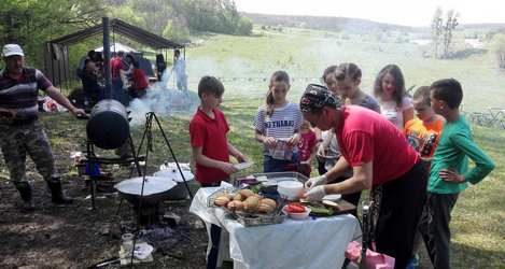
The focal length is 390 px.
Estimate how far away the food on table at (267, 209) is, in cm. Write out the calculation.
Endpoints: (257, 207), (274, 209)
Real size ≈ 10.5 cm
Size in pixels = √((274 - 257)² + (209 - 207)²) = 17 px
Distance from the camera = focal length · real size / size in pixels = 390 · 10.5 / 17 = 240.9 cm
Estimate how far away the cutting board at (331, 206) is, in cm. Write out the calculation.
Endpoints: (308, 207), (356, 206)
Real size ≈ 33.0 cm
Size in pixels = √((356 - 308)² + (207 - 206)²) = 48 px
Distance from the camera = focal length · real size / size in pixels = 390 · 33.0 / 48 = 268.1 cm
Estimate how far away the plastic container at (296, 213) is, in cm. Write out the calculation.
Endpoints: (282, 210), (309, 212)
Real size ≈ 17.5 cm
Size in pixels = √((309 - 282)² + (212 - 210)²) = 27 px
Distance from the camera = focal length · real size / size in pixels = 390 · 17.5 / 27 = 252.8 cm
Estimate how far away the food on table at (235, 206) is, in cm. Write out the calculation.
Endpoints: (227, 206), (243, 204)
Real size ≈ 10.4 cm
Size in pixels = √((243 - 227)² + (206 - 204)²) = 16 px
Distance from the camera = focal length · real size / size in pixels = 390 · 10.4 / 16 = 253.5 cm
